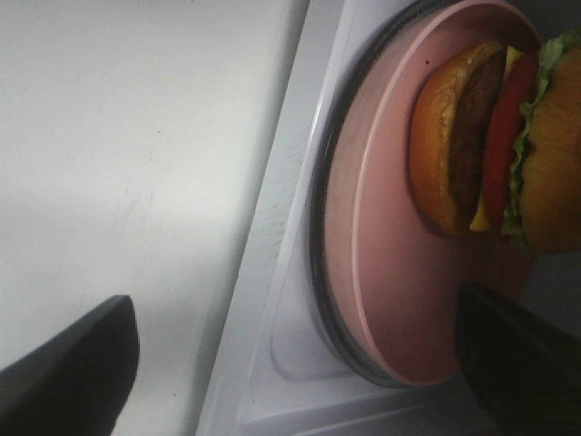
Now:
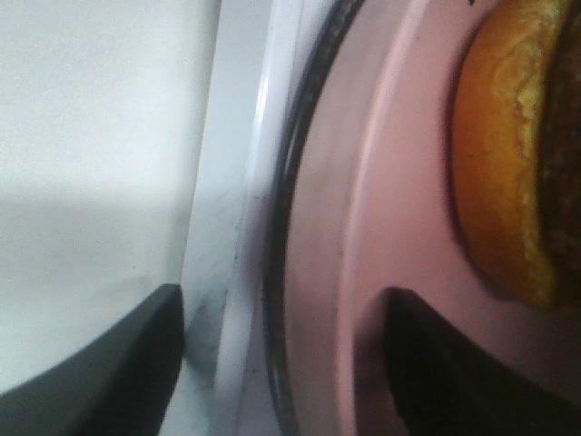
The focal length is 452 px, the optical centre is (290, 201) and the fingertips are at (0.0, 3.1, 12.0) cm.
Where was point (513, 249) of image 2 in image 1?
[435, 190]
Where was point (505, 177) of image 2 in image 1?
[433, 153]
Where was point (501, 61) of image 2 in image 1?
[436, 95]
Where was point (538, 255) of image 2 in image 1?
[447, 195]
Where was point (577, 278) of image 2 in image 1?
[465, 208]
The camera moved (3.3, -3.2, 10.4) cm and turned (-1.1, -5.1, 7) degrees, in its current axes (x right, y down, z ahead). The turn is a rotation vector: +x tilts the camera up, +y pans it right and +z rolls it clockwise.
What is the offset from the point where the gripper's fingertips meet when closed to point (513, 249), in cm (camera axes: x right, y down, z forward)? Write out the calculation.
Match in image 1: (435, 190)
Lens distortion: small
Corrected for the turn = (435, 190) rotated by (1.1, 5.1, -7) degrees = (478, 160)
Disparity in y = 160 - 249 = -89 px
Pixels from centre = 160 - 201 = -41 px
Depth = (focal length · move down - pixels from centre · move ahead) / disparity = (452 · (-3.2) - (-41) · 10.4) / (-89) = (-1446.4 - (-426.4)) / (-89) = -1020 / (-89) = 11.5 cm
Right of the camera = (x - centre x) · depth / focal length = (513 - 290) · 11.5 / 452 = 5.7 cm
Down from the camera = (y - centre y) · depth / focal length = (249 - 201) · 11.5 / 452 = 1.2 cm
From the fingertips = (right, down, depth) - fingertips = (5.7, 1.2, 11.5) - (0.0, 3.1, 12.0) = (5.7, -1.9, -0.5) cm
Between the fingers? no
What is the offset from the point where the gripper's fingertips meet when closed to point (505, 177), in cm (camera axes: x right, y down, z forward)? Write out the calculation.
Match in image 1: (433, 153)
Lens distortion: small
Corrected for the turn = (433, 153) rotated by (1.1, 5.1, -7) degrees = (471, 122)
Disparity in y = 122 - 177 = -55 px
Pixels from centre = 122 - 201 = -79 px
Depth = (focal length · move down - pixels from centre · move ahead) / disparity = (452 · (-3.2) - (-79) · 10.4) / (-55) = (-1446.4 - (-821.6)) / (-55) = -624.8 / (-55) = 11.4 cm
Right of the camera = (x - centre x) · depth / focal length = (505 - 290) · 11.4 / 452 = 5.4 cm
Down from the camera = (y - centre y) · depth / focal length = (177 - 201) · 11.4 / 452 = -0.6 cm
From the fingertips = (right, down, depth) - fingertips = (5.4, -0.6, 11.4) - (0.0, 3.1, 12.0) = (5.4, -3.7, -0.6) cm
Between the fingers? no
